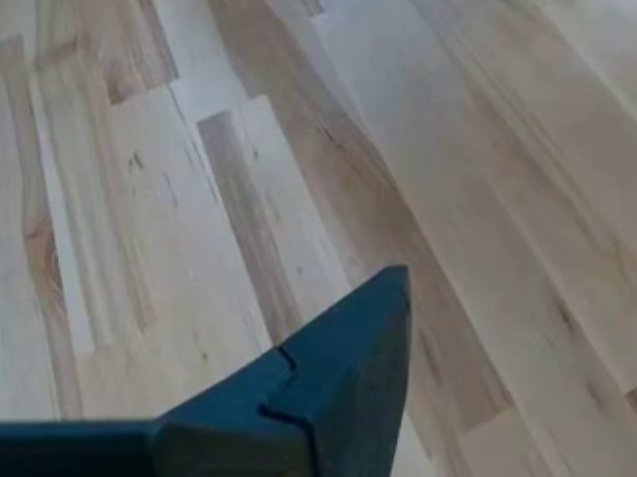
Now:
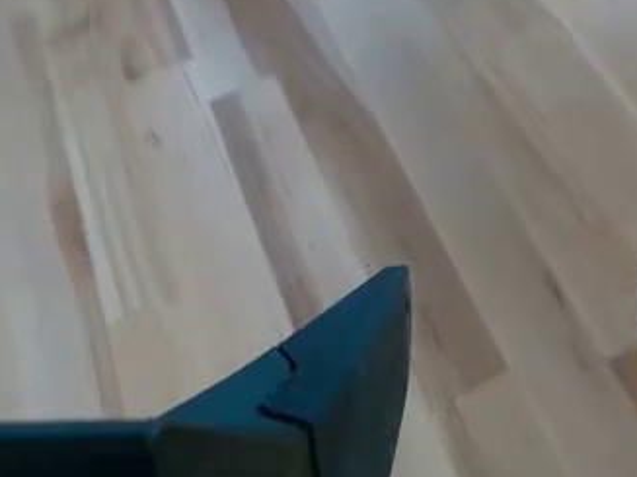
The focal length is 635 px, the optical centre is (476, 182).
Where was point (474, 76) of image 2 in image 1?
[474, 93]
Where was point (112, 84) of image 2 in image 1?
[96, 107]
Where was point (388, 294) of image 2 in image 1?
on the gripper
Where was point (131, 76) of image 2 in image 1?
[116, 99]
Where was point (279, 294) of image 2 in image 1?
[264, 323]
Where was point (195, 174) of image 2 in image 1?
[179, 197]
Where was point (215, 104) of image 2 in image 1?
[202, 125]
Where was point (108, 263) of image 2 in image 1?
[81, 292]
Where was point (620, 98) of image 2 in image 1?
[629, 112]
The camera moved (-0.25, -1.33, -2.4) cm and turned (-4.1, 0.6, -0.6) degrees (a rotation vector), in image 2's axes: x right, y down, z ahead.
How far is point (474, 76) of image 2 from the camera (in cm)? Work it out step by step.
In image 1: (474, 93)
Lens distortion: small
Without the rotation = (474, 93) rotated by (4.1, -0.6, 0.6) degrees = (468, 46)
Disparity in y = 46 - 76 = -30 px
Pixels from centre = 46 - 182 = -136 px
Depth = (focal length · move down - pixels from centre · move ahead) / disparity = (635 · (-1.33) - (-136) · (-2.4)) / (-30) = (-844.55 - 326.4) / (-30) = -1170.95 / (-30) = 39.0 cm
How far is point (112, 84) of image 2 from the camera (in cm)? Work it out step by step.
In image 1: (96, 107)
Lens distortion: small
Without the rotation = (96, 107) rotated by (4.1, -0.6, 0.6) degrees = (84, 56)
Disparity in x = 84 - 112 = -28 px
Pixels from centre = 84 - 476 = -392 px
Depth = (focal length · move right - pixels from centre · move ahead) / disparity = (635 · (-0.25) - (-392) · (-2.4)) / (-28) = (-158.75 - 940.8) / (-28) = -1099.55 / (-28) = 39.3 cm
